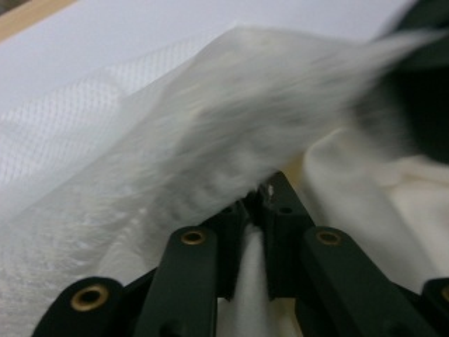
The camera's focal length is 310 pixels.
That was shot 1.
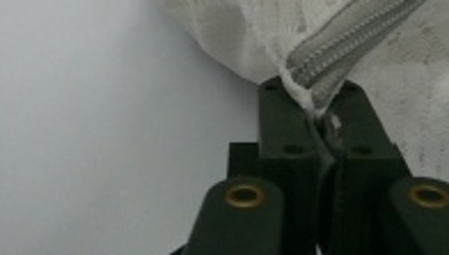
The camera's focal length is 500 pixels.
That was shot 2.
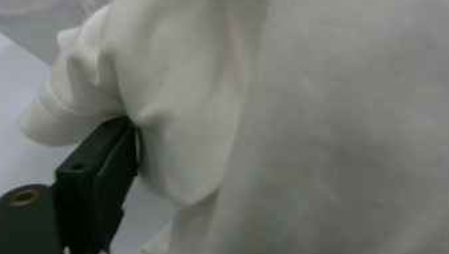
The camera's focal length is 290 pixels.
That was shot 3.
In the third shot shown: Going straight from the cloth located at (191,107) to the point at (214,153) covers 14 mm.
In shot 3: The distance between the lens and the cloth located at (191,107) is 79 mm.
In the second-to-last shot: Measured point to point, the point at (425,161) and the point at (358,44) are 48 mm apart.
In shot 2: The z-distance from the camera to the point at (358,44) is 106 mm.
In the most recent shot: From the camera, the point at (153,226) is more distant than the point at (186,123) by 61 mm.
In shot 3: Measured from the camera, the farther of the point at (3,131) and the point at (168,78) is the point at (3,131).
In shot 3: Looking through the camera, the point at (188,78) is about 78 mm away.
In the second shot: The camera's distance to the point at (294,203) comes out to 81 mm.
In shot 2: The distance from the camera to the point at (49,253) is 174 mm.
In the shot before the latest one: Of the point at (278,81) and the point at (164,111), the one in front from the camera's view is the point at (278,81).
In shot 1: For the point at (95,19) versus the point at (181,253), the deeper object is the point at (95,19).
